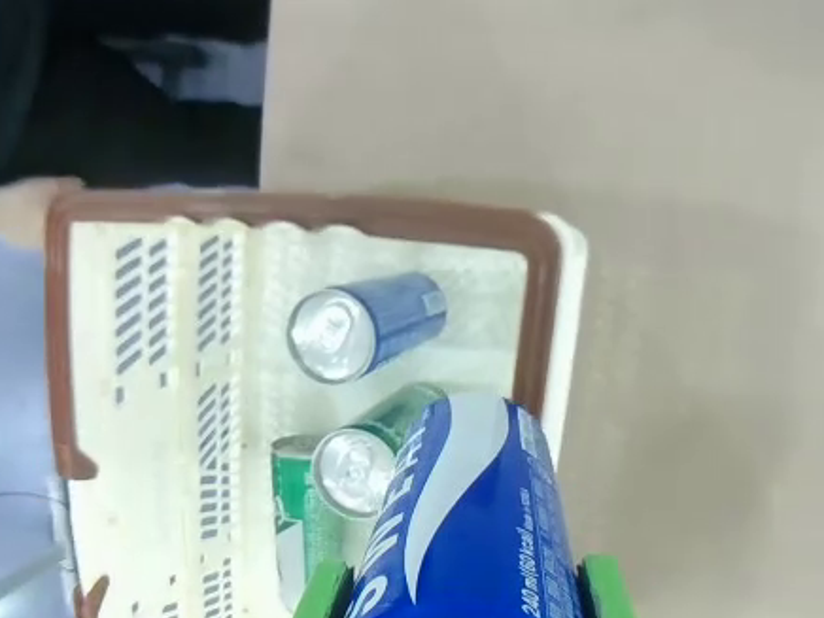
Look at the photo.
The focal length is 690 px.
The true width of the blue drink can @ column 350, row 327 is 4.5 centimetres.
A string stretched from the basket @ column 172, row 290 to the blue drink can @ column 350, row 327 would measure 14.0 centimetres.
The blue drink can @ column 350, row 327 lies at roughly 34.7 centimetres from the camera.
